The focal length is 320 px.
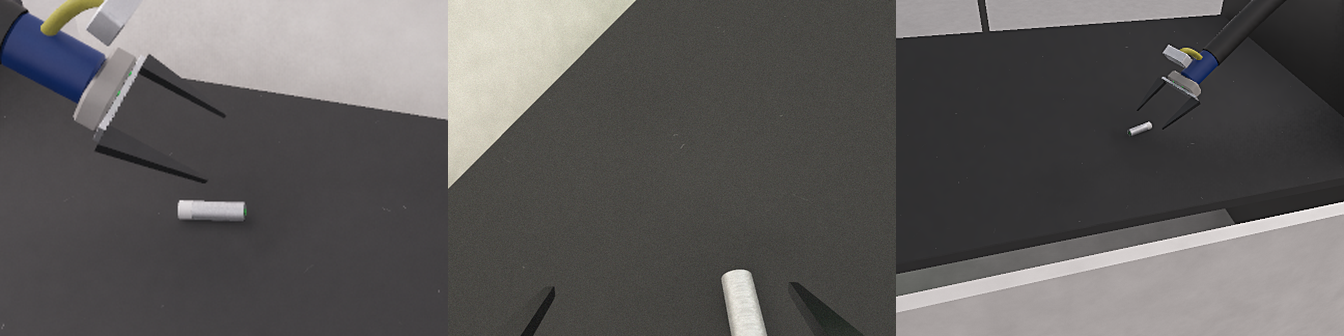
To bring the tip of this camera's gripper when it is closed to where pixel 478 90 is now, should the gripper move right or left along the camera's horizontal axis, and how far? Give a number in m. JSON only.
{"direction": "left", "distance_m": 0.356}

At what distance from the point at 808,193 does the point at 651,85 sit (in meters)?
0.225

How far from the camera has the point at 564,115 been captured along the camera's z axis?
1.164ft

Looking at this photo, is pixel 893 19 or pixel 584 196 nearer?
pixel 584 196

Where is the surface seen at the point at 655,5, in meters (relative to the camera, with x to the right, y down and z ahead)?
(-0.031, -0.305, 0.594)

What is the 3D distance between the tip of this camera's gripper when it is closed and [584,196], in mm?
149

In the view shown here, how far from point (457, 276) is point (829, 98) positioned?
0.363 metres

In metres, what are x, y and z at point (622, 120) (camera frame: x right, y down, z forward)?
(-0.053, -0.051, 0.337)

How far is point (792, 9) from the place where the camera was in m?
0.513

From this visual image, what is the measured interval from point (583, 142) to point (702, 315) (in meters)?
0.202

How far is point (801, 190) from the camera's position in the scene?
0.803 ft

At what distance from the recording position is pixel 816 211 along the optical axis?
23.0cm

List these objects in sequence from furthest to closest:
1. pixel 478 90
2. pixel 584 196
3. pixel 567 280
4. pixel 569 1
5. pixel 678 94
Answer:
pixel 569 1, pixel 478 90, pixel 678 94, pixel 584 196, pixel 567 280

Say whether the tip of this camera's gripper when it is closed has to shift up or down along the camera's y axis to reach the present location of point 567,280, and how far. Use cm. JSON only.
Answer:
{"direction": "down", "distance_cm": 2.3}

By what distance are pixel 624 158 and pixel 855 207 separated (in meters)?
0.192

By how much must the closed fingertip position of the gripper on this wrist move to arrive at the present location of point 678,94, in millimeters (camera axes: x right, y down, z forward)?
(8, -135, 227)

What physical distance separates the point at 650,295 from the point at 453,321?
12.4 centimetres

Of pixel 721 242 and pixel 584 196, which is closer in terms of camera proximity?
pixel 721 242

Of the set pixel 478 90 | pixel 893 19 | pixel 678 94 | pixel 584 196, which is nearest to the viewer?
pixel 584 196

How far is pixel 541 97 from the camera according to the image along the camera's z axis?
38.9 cm

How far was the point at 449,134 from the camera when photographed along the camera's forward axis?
1.758 ft

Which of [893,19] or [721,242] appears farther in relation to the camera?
[893,19]

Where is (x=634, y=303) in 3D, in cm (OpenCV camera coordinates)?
(-2.3, 8.3, 19.5)

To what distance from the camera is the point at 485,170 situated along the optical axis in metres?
0.299

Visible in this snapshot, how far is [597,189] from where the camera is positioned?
0.877 ft

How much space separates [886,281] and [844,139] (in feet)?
0.438

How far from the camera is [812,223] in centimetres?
22.3
